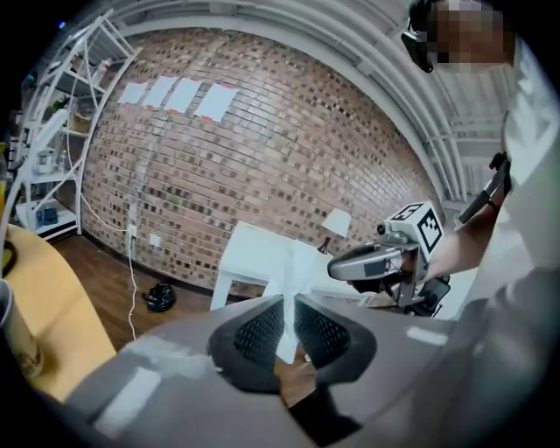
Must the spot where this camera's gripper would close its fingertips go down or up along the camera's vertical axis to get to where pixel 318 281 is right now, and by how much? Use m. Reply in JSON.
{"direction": "down", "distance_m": 0.167}

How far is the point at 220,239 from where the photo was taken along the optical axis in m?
0.943

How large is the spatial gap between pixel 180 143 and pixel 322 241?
1.368 metres

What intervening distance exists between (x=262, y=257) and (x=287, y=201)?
57.3 centimetres

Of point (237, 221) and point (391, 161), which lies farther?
point (391, 161)

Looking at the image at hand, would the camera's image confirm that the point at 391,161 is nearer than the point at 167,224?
No

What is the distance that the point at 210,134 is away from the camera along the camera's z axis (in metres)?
0.732

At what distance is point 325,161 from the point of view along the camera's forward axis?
0.968 m

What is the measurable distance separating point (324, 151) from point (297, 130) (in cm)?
26.2

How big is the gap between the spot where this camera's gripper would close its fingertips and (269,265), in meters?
0.398

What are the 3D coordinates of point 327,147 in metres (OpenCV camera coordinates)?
(0.346, -0.653, 0.941)

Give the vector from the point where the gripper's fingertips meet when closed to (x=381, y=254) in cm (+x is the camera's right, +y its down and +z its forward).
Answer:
(12.8, -1.7, 5.0)

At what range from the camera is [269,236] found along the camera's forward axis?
0.871 m

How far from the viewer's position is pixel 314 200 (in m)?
1.037

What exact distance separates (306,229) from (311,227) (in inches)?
2.00

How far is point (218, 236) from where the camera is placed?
934mm

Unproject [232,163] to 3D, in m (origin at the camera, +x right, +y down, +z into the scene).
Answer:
(-0.362, -0.452, 0.825)

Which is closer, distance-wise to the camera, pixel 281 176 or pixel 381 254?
pixel 381 254

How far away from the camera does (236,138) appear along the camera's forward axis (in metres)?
0.784

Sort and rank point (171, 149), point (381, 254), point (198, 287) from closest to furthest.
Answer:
1. point (381, 254)
2. point (171, 149)
3. point (198, 287)

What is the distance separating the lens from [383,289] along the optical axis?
7.47 inches

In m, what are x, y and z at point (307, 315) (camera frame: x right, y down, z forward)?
(0.017, 0.066, 0.089)

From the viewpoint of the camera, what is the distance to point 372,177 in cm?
110.6

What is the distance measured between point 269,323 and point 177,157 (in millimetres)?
1130

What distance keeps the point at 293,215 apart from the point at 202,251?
0.772m

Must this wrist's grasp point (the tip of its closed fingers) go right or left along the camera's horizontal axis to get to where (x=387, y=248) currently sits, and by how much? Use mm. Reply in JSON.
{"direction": "right", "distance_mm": 146}

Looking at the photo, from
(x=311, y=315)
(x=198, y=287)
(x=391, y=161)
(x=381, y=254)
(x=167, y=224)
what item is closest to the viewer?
(x=311, y=315)
